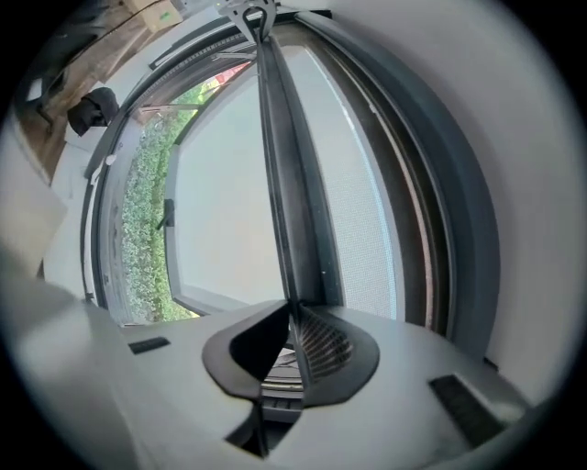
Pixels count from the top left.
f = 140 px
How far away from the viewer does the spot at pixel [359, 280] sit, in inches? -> about 7.8 in
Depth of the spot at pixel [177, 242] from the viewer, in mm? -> about 483 mm
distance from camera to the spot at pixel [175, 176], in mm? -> about 525 mm
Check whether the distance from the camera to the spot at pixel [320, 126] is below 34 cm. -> yes
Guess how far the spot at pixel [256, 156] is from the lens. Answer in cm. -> about 29.0 cm
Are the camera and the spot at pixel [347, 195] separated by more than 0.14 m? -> yes
